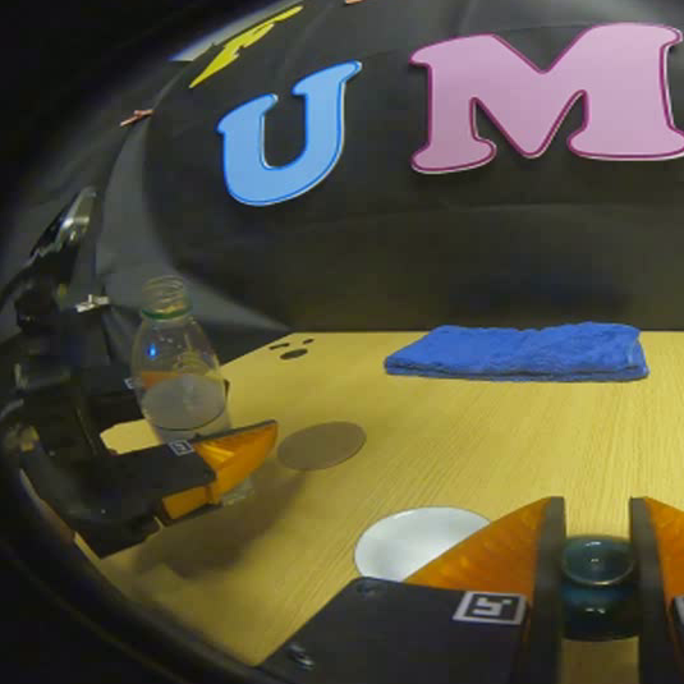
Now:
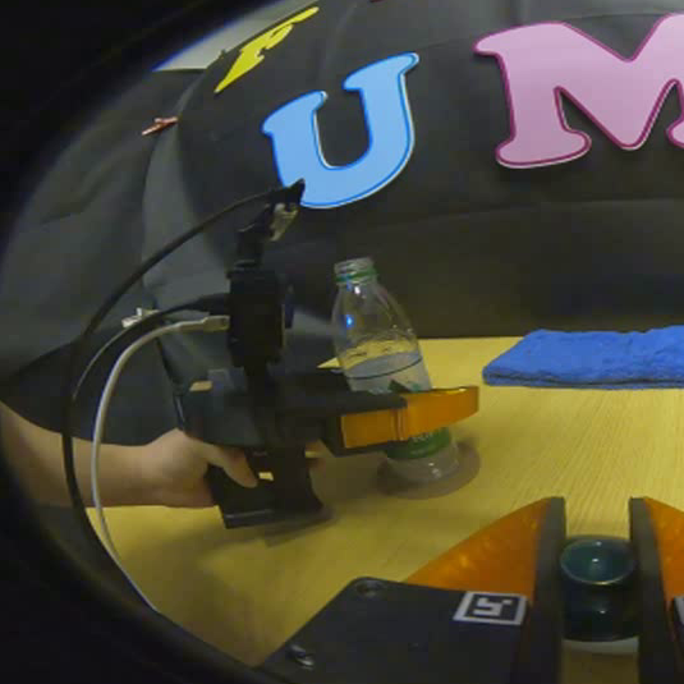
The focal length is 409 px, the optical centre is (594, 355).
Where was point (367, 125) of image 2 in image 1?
[305, 129]
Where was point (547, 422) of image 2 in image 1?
[431, 409]
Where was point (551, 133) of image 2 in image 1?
[462, 141]
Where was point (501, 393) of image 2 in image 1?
[398, 382]
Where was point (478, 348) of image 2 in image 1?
[387, 341]
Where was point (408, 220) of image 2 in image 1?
[332, 219]
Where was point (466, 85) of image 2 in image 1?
[396, 93]
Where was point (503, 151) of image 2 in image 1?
[417, 157]
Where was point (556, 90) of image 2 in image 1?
[472, 100]
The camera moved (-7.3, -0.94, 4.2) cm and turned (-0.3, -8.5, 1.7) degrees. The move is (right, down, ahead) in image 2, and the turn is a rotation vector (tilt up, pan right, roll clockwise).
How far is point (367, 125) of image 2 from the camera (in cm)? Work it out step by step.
Same point in image 1: (305, 129)
Lens distortion: too large to triangulate
Depth by eye ≈ 51.8 cm
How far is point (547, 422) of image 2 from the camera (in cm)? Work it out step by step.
Same point in image 1: (431, 409)
Lens distortion: too large to triangulate
Depth by eye ≈ 45.0 cm
